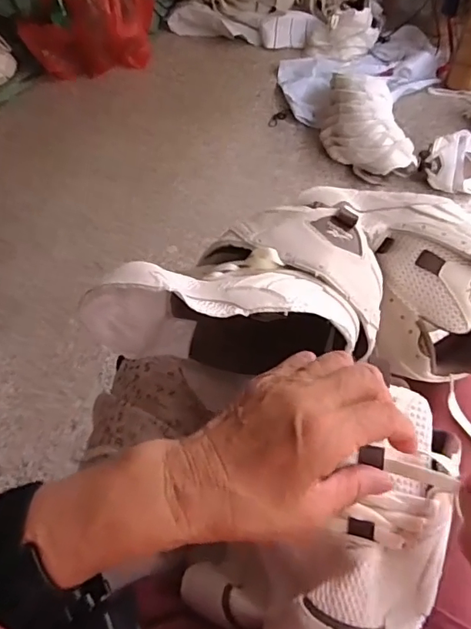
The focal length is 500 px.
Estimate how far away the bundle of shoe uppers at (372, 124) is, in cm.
129.3
